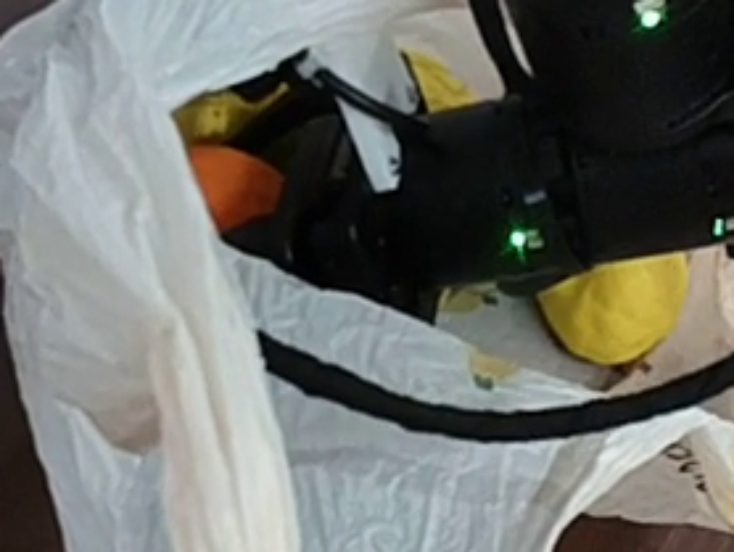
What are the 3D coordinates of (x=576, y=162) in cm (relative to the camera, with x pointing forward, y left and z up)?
(23.9, -5.8, 3.1)

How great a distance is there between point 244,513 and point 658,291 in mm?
324

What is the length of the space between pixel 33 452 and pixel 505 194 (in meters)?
0.176

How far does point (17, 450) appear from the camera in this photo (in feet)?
0.918

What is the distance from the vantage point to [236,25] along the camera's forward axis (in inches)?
8.41

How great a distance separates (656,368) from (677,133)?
0.204m

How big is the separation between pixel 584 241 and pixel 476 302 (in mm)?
152

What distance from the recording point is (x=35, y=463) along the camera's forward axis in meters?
0.280

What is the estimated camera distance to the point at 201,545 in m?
0.086

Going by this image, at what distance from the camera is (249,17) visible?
214mm

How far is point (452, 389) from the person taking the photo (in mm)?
209

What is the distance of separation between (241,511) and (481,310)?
0.321 m

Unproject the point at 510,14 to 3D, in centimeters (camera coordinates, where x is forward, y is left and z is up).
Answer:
(19.9, -3.4, 6.0)

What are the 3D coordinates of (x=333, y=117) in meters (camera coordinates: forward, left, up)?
(0.273, 0.010, 0.049)

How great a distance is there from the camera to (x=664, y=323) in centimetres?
38.6

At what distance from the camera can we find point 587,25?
0.186 metres

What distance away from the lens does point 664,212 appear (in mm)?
240
